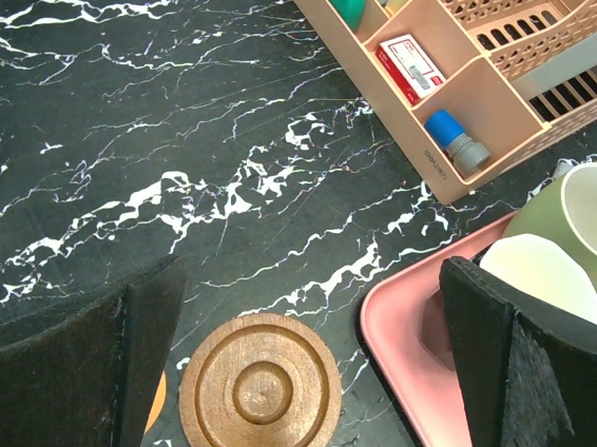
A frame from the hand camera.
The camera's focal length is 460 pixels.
Would the pink tray seen at 403,317 have to move leftward in the picture to reach its centre?
yes
As a diptych made by cutting this image in two, which panel omits the olive green mug, right or left?
left
